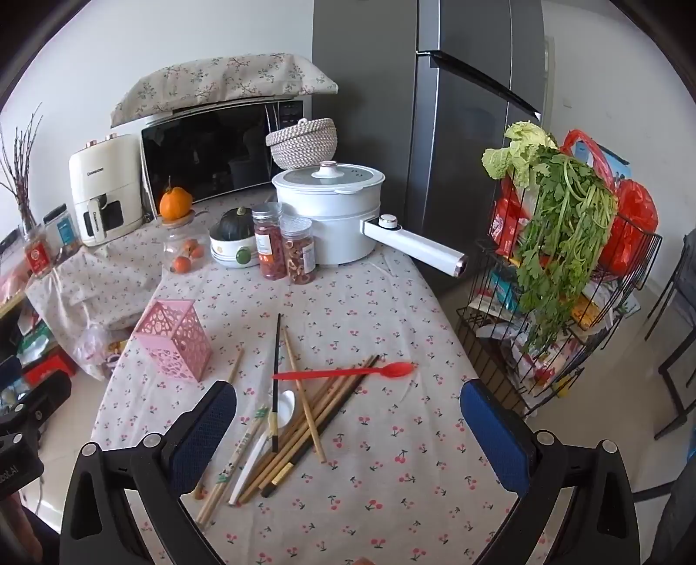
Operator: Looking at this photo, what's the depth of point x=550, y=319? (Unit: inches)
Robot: 11.6 inches or so.
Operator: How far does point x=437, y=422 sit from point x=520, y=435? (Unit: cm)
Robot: Around 26.4 centimetres, point to point.
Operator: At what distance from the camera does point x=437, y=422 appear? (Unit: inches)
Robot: The camera is 11.8 inches from point x=437, y=422.
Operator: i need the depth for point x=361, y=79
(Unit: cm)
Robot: Approximately 59.1 centimetres.
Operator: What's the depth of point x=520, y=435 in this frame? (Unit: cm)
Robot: Point x=520, y=435 sits about 6.3 centimetres away.
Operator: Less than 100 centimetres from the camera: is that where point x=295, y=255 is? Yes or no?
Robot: Yes
